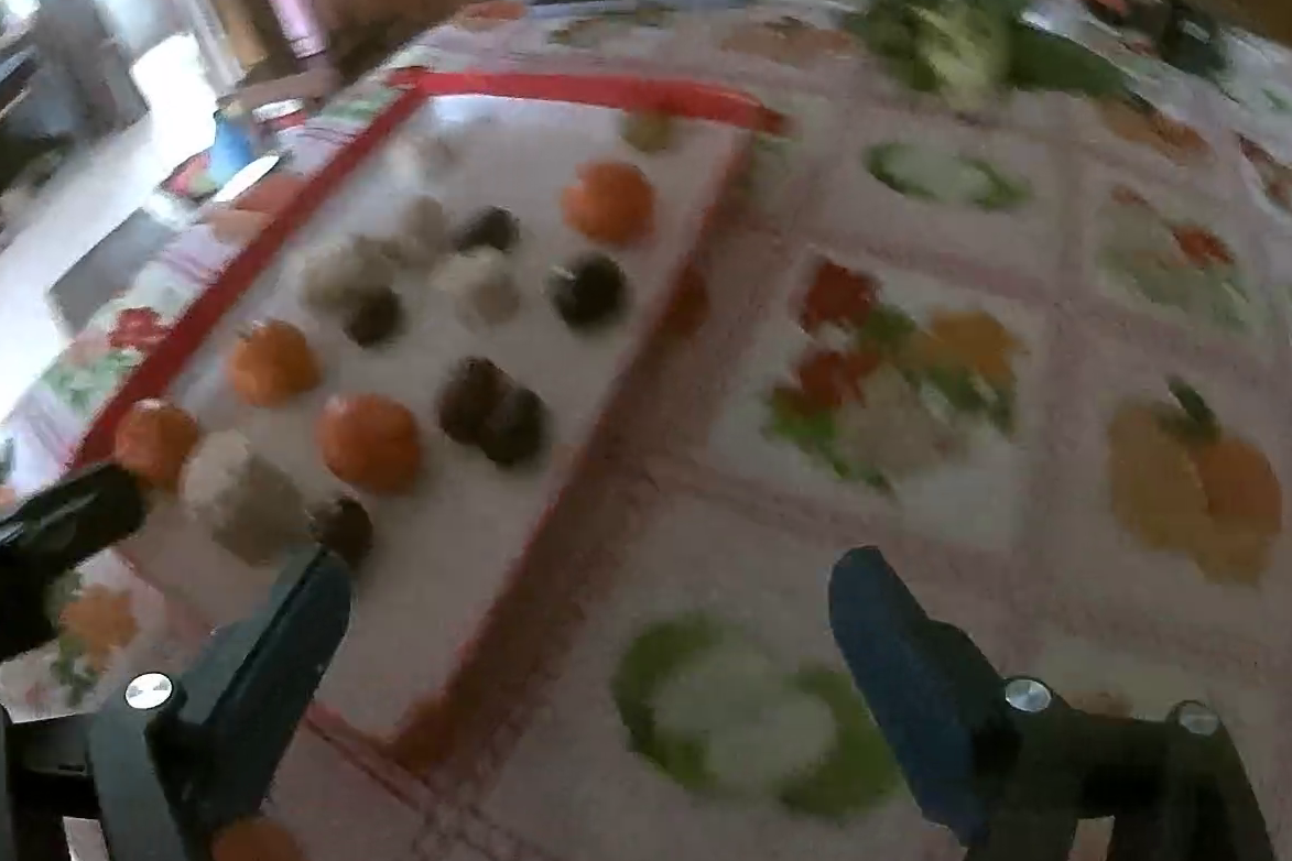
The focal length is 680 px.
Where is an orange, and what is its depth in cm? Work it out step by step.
Position in the image: (370, 440)
Edges: (370, 393), (370, 493)
Span in pixels = 493 - 393 = 100 px
True span ≈ 3.2 cm
Distance = focal length · true span / span in pixels = 680 · 3.2 / 100 = 21.8 cm
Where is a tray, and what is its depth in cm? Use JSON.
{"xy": [588, 88], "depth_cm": 32.1}
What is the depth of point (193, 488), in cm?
19.7
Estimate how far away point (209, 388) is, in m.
0.265
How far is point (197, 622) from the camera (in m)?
0.196
